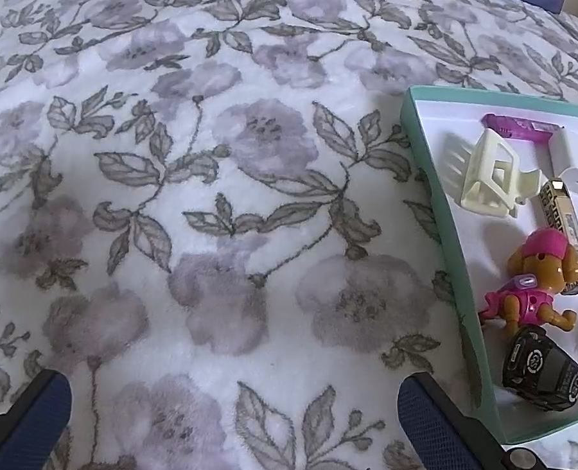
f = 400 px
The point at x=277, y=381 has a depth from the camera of 19.2 cm.
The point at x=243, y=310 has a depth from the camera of 20.7 cm.
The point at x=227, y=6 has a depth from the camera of 32.1 cm.
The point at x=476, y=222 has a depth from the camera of 23.8 cm.
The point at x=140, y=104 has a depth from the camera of 27.4 cm.
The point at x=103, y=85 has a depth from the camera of 28.5 cm.
